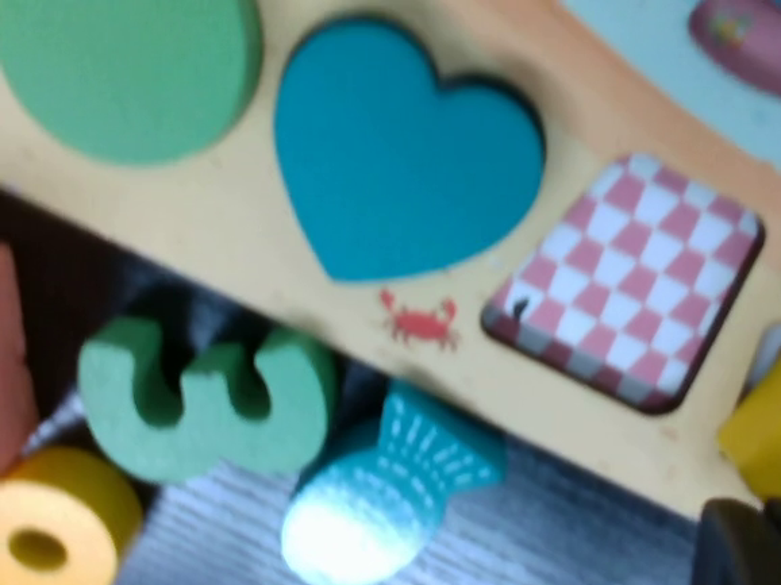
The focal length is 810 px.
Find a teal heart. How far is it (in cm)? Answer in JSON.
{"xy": [410, 172], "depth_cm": 11.0}
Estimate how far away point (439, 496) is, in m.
0.131
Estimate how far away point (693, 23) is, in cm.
10.8
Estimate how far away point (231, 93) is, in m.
0.108
